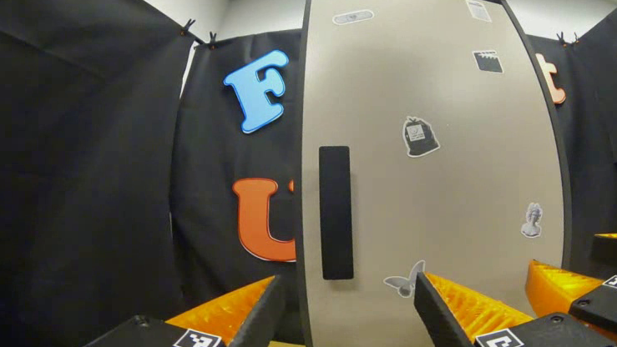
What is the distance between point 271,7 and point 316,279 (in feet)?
6.28

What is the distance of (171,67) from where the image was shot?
2.913 feet

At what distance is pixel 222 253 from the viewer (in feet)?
2.59

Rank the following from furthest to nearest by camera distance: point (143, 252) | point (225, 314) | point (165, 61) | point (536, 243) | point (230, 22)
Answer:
point (230, 22) > point (165, 61) > point (143, 252) > point (536, 243) > point (225, 314)

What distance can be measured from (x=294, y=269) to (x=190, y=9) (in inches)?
71.80

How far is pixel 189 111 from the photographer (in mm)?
939

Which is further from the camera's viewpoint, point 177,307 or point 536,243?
point 177,307

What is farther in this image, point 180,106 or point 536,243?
point 180,106

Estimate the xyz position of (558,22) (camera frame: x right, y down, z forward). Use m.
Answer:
(1.352, -0.979, 0.745)

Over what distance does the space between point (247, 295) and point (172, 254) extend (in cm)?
84.2

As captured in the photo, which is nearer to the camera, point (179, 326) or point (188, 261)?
point (179, 326)

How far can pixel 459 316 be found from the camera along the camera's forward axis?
8.4 cm

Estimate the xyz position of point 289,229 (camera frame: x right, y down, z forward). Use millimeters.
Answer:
(-59, 184, 754)

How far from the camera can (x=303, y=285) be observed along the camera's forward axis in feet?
0.93

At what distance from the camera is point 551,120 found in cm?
25.1

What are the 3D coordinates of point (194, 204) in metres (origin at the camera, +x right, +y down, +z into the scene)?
(-0.387, 0.121, 0.836)

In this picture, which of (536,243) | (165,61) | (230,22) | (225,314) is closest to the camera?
(225,314)

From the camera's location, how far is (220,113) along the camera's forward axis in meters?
0.94

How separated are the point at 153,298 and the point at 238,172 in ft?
1.90

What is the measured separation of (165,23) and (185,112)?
458 millimetres

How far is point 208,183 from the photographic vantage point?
0.85 m

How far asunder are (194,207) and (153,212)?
152 mm

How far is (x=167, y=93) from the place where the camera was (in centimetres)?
87.4
